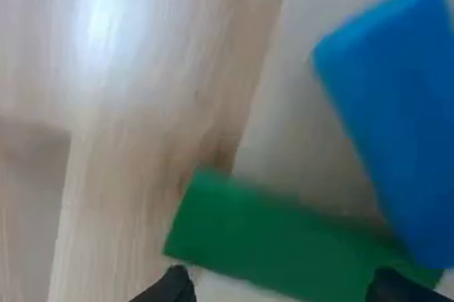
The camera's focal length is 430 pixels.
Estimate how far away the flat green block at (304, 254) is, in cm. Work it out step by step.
Real size ≈ 2.6 cm
Edges: (290, 297), (319, 211)
Size in pixels = √((319 - 290)² + (297 - 211)²) = 91 px
Distance from the camera = focal length × real size / size in pixels = 430 × 2.6 / 91 = 12.3 cm
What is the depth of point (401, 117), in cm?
9.4
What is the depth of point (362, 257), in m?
0.120
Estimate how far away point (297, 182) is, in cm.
12.0
